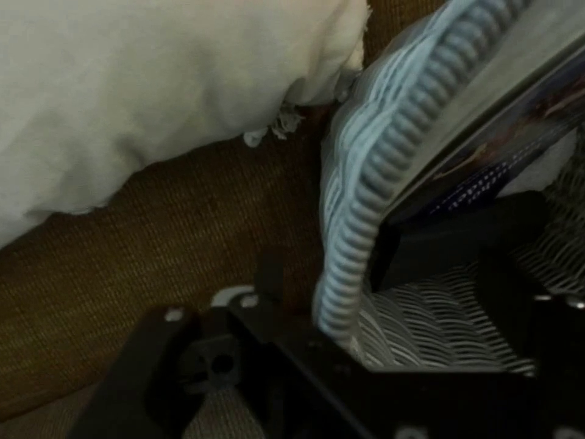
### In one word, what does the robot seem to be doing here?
Tidying

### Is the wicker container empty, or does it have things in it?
It has things in it

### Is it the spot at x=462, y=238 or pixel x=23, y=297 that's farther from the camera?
Pixel x=23, y=297

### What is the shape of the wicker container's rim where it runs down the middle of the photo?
Curved, with a rope-like twist

